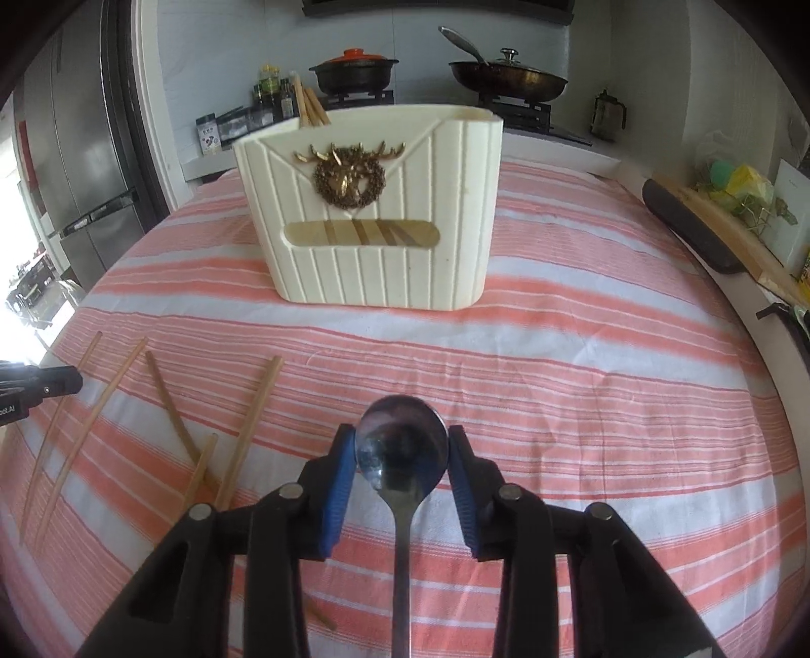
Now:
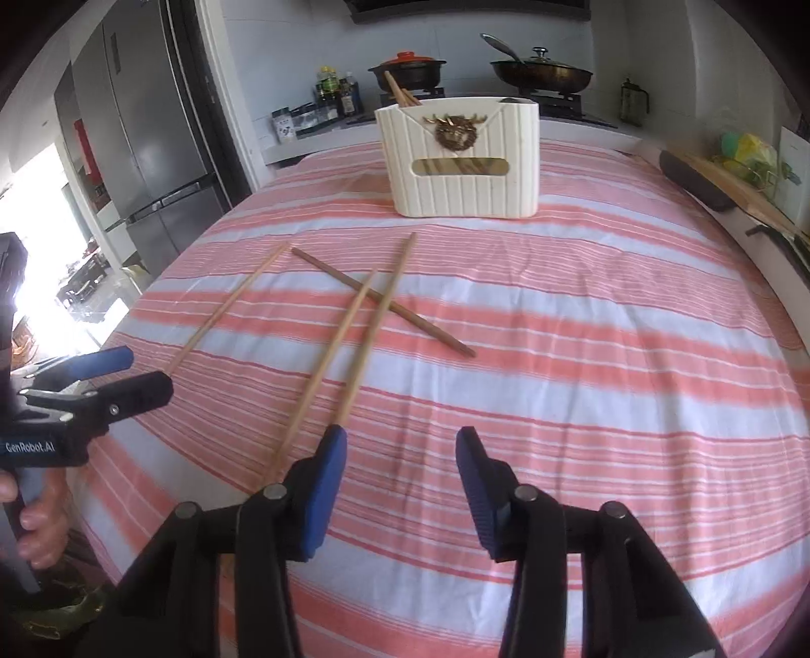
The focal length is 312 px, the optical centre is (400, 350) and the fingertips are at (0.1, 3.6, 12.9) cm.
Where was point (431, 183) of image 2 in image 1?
[313, 259]
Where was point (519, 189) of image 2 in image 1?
[453, 270]
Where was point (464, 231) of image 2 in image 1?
[360, 344]
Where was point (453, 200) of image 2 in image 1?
[349, 285]
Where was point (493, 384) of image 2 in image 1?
out of view
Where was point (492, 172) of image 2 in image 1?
[411, 242]
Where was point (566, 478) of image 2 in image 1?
out of view
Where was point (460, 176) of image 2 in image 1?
[358, 248]
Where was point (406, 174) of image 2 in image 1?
[276, 243]
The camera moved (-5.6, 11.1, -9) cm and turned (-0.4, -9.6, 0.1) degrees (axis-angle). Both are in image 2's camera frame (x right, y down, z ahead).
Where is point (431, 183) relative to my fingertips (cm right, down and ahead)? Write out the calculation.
In image 1: (313, 259)
Lens distortion: too large to triangulate
Depth ≈ 28.8 cm
Right of the camera ≈ 3.2 cm
Down from the camera ≈ -17.1 cm
From the fingertips = (right, down, depth) − fingertips = (3.2, -17.1, 28.8) − (0.1, 3.6, 12.9) = (3.1, -20.7, 15.9) cm
Between the fingers? no
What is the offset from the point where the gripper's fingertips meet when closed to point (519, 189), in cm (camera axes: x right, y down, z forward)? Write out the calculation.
In image 1: (453, 270)
Lens distortion: too large to triangulate
Depth ≈ 26.6 cm
Right of the camera ≈ 11.9 cm
Down from the camera ≈ -16.1 cm
From the fingertips = (right, down, depth) − fingertips = (11.9, -16.1, 26.6) − (0.1, 3.6, 12.9) = (11.8, -19.7, 13.7) cm
Between the fingers? no
